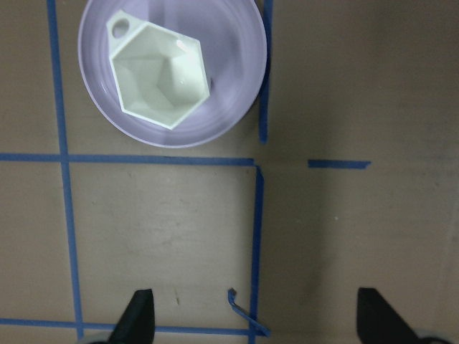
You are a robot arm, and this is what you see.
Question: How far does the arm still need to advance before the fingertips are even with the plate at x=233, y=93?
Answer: 225 millimeters

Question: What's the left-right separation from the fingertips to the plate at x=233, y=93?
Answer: 10 millimeters to the left

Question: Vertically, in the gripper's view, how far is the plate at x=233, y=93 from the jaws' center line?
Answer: 124 millimeters up

